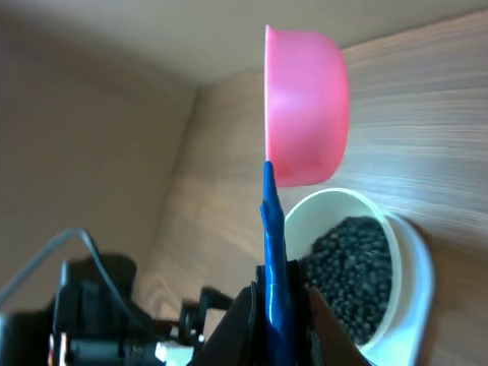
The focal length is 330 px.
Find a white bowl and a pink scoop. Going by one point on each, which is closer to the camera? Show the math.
White bowl: pixel (337, 203), depth ≈ 36.4 cm
Pink scoop: pixel (307, 82), depth ≈ 13.1 cm
Depths: 13.1 < 36.4
Answer: pink scoop
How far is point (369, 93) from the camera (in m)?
0.476
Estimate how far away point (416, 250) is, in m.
0.336
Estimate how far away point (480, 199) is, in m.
0.328
